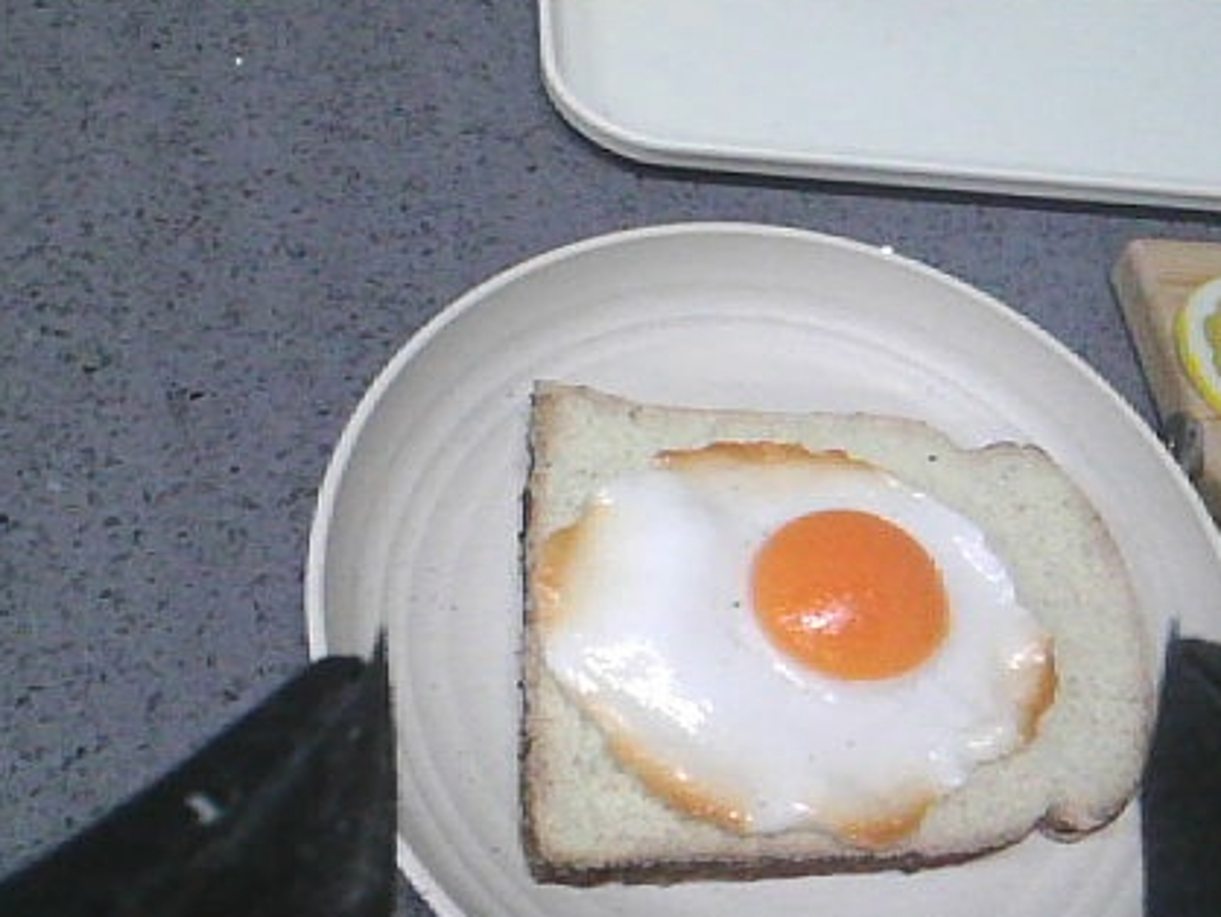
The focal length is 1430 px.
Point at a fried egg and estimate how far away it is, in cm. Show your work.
Location: (798, 643)
Edges: (657, 459), (928, 811)
Span in pixels = √((928 − 657)² + (811 − 459)²) = 444 px
Real span ≈ 9.0 cm
Distance = focal length × real span ÷ span in pixels = 1430 × 9.0 ÷ 444 = 29.0 cm
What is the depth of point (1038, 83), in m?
0.463
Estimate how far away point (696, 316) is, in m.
0.355
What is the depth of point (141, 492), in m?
0.299
